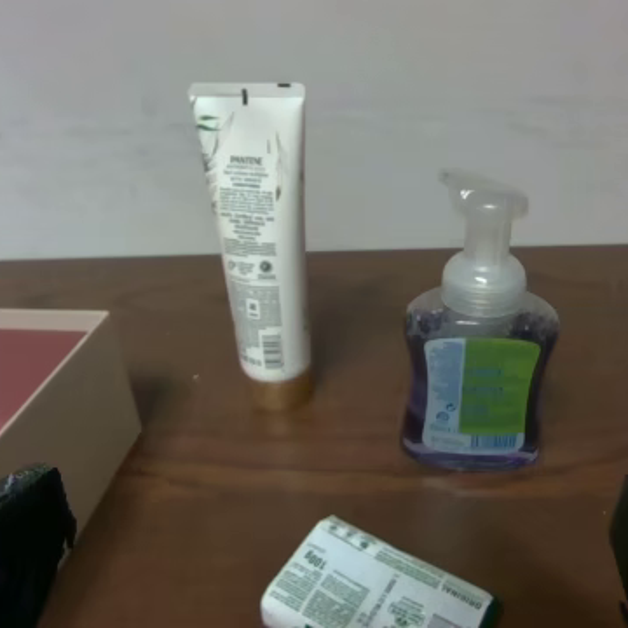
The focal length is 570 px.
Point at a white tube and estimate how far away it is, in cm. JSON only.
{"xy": [245, 112], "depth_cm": 31.2}
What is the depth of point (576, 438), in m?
0.352
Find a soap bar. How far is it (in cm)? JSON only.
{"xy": [349, 583], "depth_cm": 24.3}
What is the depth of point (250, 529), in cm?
30.5
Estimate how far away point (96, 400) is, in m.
0.328
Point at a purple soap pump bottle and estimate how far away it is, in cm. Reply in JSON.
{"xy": [482, 325], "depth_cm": 28.3}
